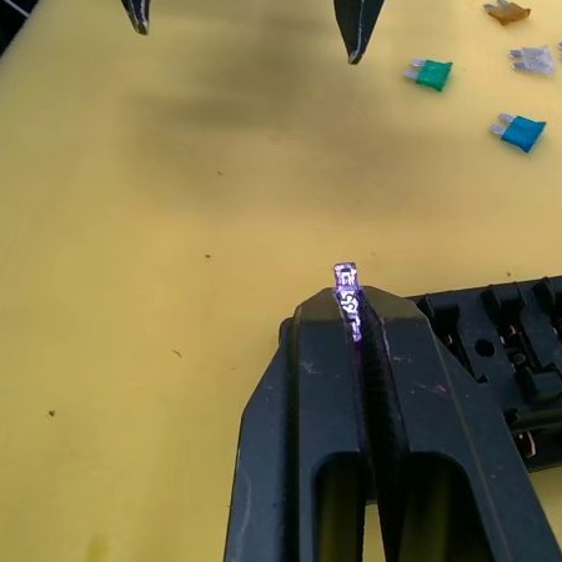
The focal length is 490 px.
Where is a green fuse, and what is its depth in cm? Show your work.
Pixel: (428, 73)
Edge pixels: (411, 65), (447, 77)
Size in pixels = sqrt((447 - 411)**2 + (77 - 65)**2) = 38 px
True size ~ 1.8 cm
Distance from the camera = focal length * true size / size in pixels = 490 * 1.8 / 38 = 23.2 cm
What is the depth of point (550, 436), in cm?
13.0
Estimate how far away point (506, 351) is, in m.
0.131
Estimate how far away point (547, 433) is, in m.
0.129
